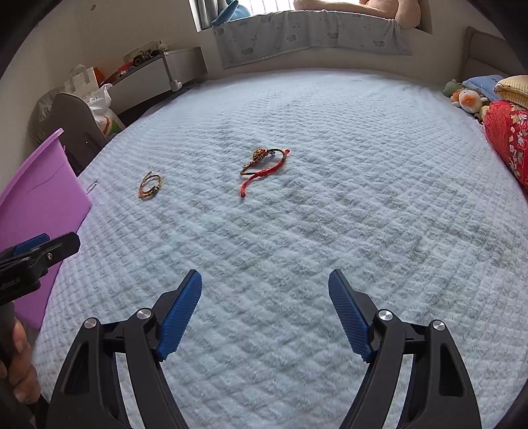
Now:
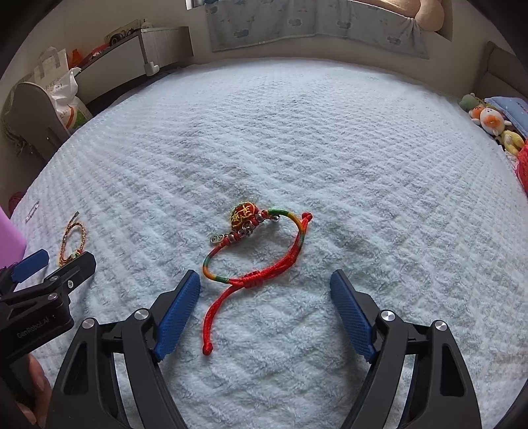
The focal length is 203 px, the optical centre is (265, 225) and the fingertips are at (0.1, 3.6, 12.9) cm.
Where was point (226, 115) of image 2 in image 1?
[245, 116]
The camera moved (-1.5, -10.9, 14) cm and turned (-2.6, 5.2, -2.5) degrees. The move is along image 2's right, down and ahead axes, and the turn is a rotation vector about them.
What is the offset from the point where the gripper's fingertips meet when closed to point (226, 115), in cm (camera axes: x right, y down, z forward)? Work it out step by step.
Match in image 1: (245, 116)
Lens distortion: too large to triangulate
Depth by eye ≈ 25.8 cm
Right of the camera ≈ -5.5 cm
Down from the camera ≈ -15.9 cm
Offset = (right, down, depth) - fingertips = (-5.5, -15.9, 25.8) - (0.1, 3.6, 12.9) = (-5.6, -19.5, 12.9) cm
Is that point where the fingertips would close? no
